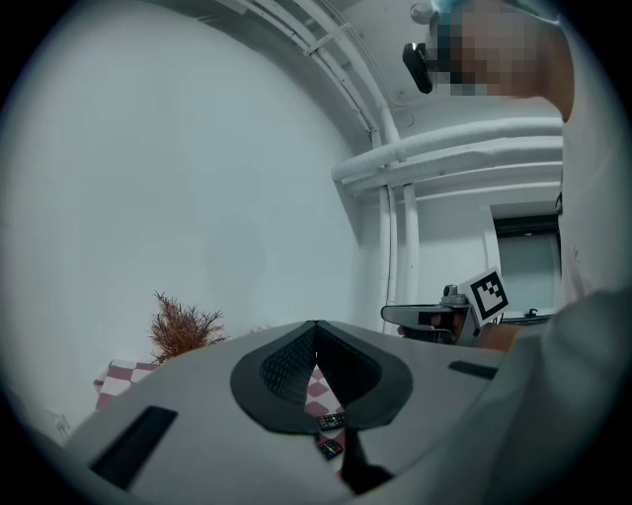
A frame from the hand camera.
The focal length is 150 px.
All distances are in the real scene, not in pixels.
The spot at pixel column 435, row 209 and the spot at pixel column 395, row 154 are 61.3 cm apart.
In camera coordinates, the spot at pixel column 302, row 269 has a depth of 83.7 cm.
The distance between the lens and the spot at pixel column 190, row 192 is 42.9 cm.
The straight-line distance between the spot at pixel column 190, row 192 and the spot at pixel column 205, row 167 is 12.7 cm.
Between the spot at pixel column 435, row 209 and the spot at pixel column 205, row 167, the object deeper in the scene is the spot at pixel column 435, row 209.
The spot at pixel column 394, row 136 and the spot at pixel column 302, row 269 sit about 111.9 cm from each other.
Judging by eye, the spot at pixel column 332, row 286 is 103.9 cm from the camera.
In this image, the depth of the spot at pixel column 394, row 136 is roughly 83.0 cm.
